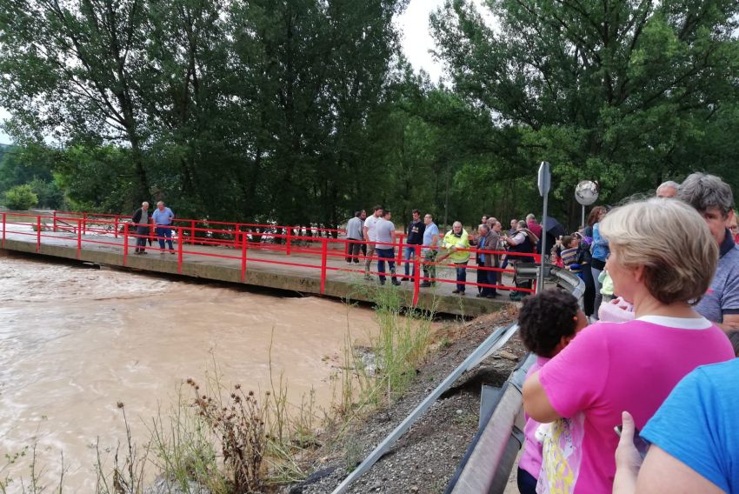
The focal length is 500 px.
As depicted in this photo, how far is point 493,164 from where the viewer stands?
24688mm

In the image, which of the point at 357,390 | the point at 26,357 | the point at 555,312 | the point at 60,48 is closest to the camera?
the point at 555,312

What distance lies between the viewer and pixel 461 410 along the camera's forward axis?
367 cm

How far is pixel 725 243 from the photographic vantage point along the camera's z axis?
7.79ft

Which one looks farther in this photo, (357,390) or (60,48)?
(60,48)

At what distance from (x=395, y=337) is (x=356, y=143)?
815 inches

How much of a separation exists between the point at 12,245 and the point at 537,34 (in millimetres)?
22120

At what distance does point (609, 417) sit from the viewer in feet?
4.18

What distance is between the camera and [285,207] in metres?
26.1

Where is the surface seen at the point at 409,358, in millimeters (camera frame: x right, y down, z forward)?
(465, 1314, 5867)

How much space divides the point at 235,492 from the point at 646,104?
2084cm

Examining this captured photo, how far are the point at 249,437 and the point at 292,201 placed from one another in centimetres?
2337

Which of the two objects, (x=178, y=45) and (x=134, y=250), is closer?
(x=134, y=250)

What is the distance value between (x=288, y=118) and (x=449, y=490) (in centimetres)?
2528

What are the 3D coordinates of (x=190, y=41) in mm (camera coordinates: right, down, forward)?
(-7673, -8831, 21422)

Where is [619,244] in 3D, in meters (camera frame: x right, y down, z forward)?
(0.68, -0.01, 1.35)

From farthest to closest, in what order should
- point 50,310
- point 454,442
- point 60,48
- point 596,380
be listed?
point 60,48 > point 50,310 > point 454,442 > point 596,380

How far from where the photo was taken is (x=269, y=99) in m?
24.2

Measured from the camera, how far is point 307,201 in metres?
27.0

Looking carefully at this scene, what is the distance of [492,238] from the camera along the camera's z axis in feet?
32.1

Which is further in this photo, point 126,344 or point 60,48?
point 60,48

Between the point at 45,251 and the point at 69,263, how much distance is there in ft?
2.73

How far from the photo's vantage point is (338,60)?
25969 mm
